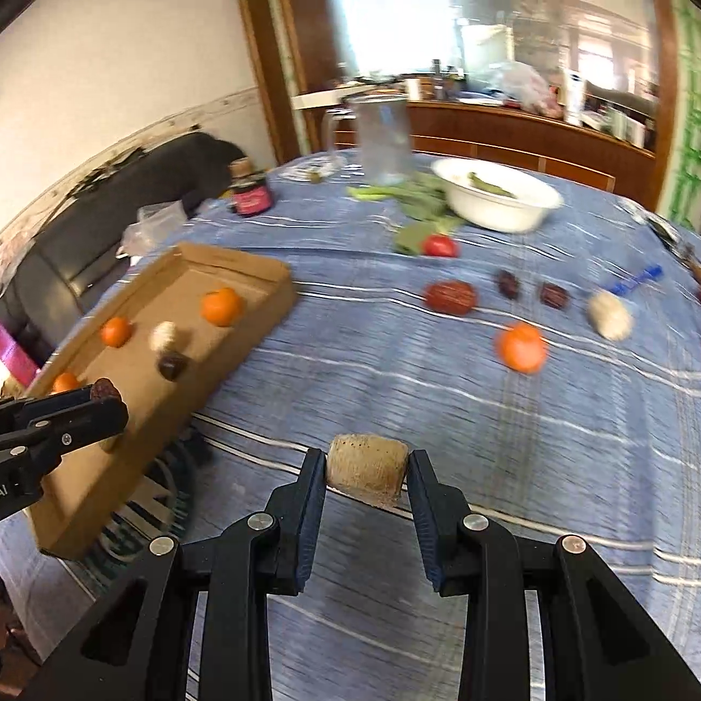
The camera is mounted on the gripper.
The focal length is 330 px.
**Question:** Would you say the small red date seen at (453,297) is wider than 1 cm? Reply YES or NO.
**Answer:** YES

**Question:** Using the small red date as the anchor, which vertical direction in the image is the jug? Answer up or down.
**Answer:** up

